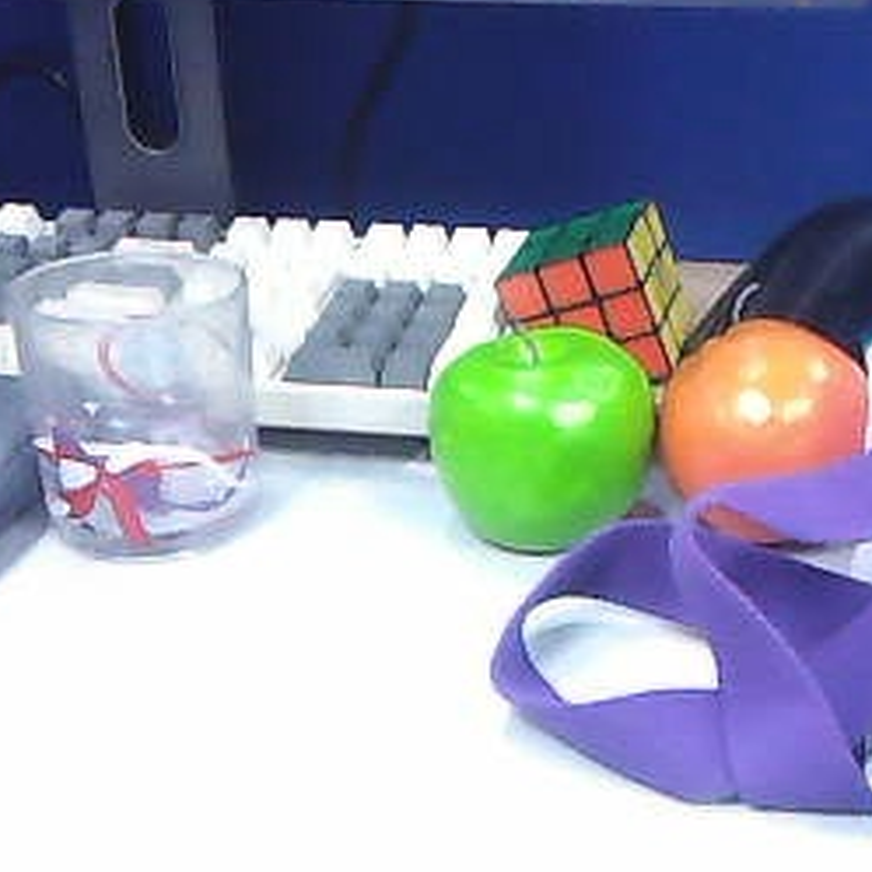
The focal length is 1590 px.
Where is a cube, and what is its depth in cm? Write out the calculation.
Pixel: (597, 271)
Edge pixels: (528, 242), (688, 305)
Apparent span = √((688 - 528)² + (305 - 242)²) = 172 px
True span ≈ 6.9 cm
Distance from the camera = focal length × true span / apparent span = 1590 × 6.9 / 172 = 63.8 cm
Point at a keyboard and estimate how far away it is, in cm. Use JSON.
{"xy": [372, 306], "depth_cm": 65.0}
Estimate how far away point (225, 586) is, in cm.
53.4
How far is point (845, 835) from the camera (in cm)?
42.2
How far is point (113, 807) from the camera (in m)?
0.428
